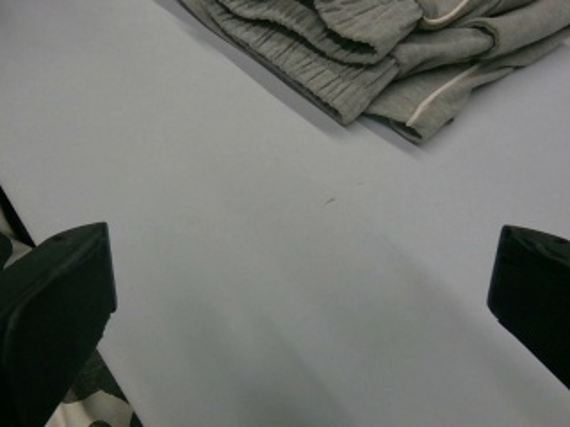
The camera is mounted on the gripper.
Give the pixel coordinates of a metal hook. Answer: not in this picture
